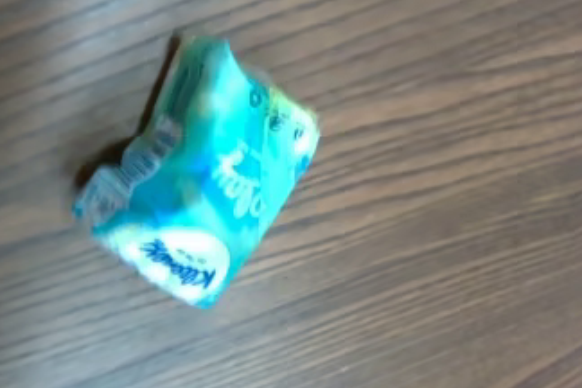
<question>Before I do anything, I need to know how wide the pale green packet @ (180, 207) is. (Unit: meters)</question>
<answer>~0.048 m</answer>
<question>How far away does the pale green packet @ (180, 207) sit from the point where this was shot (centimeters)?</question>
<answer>~16.2 cm</answer>
